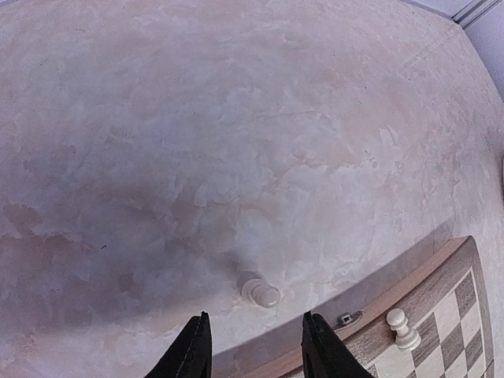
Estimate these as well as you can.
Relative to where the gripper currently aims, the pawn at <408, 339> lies 9cm to the right and 5cm down.
